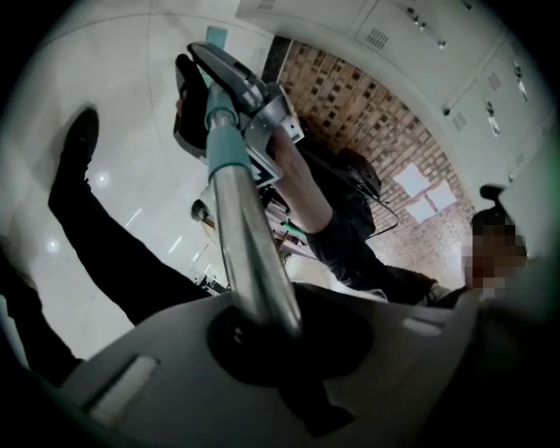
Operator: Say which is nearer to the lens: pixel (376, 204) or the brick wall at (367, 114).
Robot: the brick wall at (367, 114)
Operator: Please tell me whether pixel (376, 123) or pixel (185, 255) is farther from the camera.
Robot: pixel (185, 255)
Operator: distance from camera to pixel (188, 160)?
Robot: roughly 56.6 cm
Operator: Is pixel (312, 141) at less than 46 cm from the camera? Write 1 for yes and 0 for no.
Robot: 0
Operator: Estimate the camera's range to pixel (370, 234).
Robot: roughly 94.9 cm
